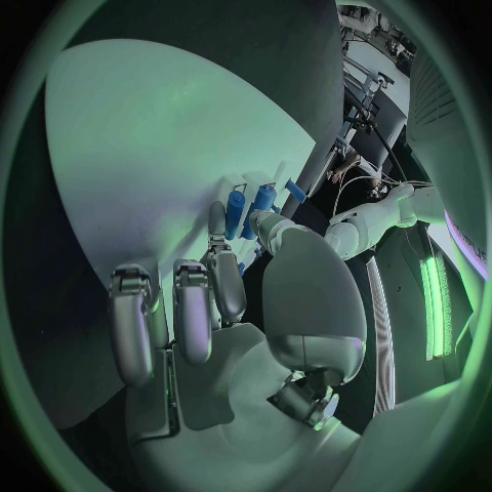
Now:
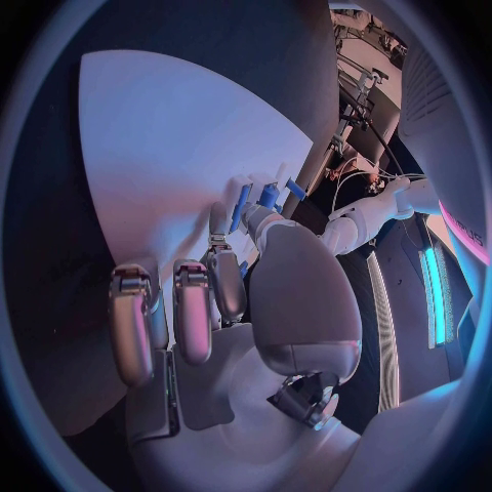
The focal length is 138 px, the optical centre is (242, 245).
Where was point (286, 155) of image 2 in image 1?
[286, 154]
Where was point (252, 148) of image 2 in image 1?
[246, 144]
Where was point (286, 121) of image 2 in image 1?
[286, 117]
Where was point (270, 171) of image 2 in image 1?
[267, 171]
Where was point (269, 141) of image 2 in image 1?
[266, 138]
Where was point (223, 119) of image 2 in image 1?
[210, 110]
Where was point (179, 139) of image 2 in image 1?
[156, 134]
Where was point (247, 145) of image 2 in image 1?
[240, 140]
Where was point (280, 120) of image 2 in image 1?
[279, 115]
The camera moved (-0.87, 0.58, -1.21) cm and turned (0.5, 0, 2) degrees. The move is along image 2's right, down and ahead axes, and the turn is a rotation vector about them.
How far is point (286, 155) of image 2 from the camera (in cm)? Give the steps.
In image 1: (286, 154)
Lens distortion: too large to triangulate
Depth by eye ≈ 19.4 cm
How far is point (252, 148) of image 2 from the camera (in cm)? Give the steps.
In image 1: (246, 144)
Lens distortion: too large to triangulate
Depth by eye ≈ 12.2 cm
